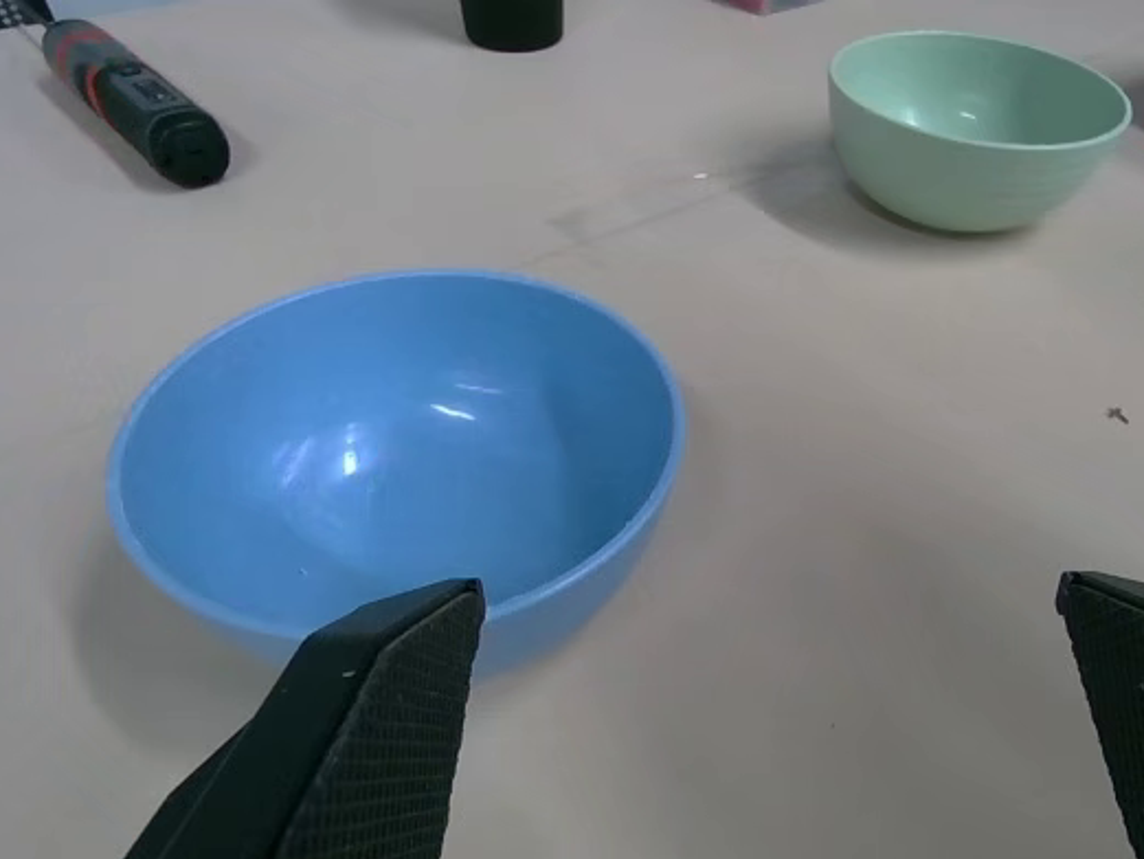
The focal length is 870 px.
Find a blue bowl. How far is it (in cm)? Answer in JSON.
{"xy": [396, 449], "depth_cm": 27.0}
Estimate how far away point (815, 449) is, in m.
0.296
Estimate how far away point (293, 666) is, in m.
0.074
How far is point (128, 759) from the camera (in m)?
0.207
